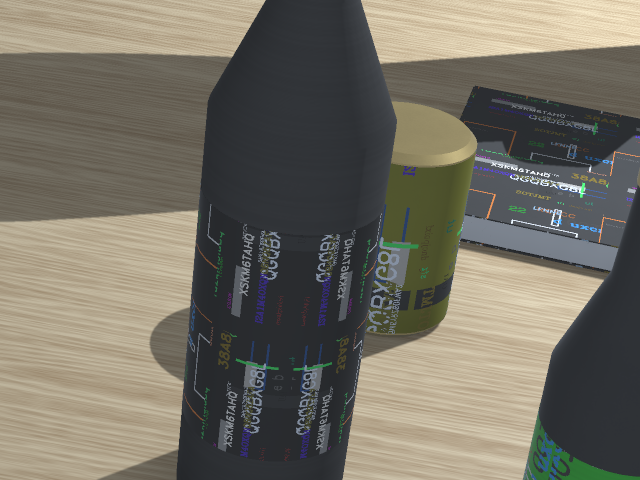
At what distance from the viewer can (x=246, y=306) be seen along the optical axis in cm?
59.0

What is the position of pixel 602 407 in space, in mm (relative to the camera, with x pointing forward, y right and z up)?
(509, 98, -58)

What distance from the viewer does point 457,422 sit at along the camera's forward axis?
0.734 m

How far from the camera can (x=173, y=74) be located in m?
1.079

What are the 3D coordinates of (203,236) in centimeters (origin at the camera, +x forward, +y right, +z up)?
(59.6, -4.7, 0.1)

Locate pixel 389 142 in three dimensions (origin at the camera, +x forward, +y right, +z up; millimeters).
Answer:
(577, 27, 38)

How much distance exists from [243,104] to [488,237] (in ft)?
1.206

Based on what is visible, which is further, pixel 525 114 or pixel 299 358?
pixel 525 114

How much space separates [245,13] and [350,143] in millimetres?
670

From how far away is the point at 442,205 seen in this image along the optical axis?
0.759 m

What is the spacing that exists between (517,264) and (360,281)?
0.996ft

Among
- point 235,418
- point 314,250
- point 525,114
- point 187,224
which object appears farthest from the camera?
point 525,114

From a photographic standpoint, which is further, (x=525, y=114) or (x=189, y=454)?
(x=525, y=114)

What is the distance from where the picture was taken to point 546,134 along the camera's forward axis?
1.013 meters

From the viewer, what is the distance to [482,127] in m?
1.011

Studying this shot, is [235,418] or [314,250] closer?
[314,250]

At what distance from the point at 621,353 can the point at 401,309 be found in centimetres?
28.4

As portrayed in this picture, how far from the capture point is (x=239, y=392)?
0.609 meters

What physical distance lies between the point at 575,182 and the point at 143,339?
0.329 meters

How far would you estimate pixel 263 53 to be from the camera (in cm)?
55.6

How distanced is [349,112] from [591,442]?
15.2 centimetres

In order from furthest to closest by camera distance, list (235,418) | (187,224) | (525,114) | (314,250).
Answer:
1. (525,114)
2. (187,224)
3. (235,418)
4. (314,250)

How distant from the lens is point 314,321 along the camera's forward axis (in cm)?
59.2
